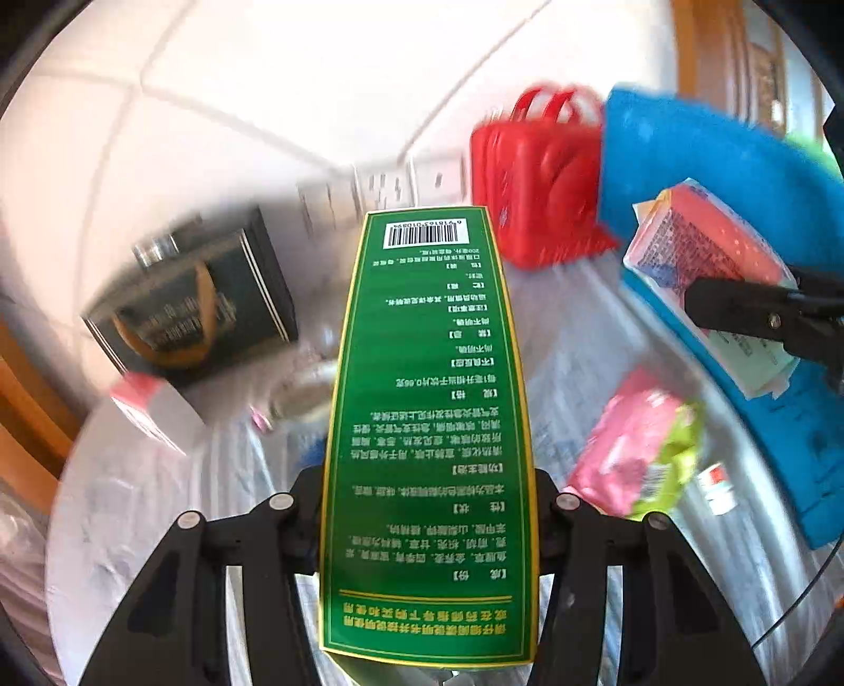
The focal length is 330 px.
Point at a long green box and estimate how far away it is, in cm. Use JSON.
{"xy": [430, 400], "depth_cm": 9.0}
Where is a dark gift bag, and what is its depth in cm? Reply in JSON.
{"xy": [194, 306], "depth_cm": 31.0}
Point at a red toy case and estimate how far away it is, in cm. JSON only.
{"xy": [532, 175], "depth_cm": 34.8}
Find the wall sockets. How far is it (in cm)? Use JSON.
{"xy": [379, 189], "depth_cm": 42.3}
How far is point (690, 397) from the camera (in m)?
0.277
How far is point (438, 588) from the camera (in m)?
0.063
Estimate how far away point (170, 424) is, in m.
0.268
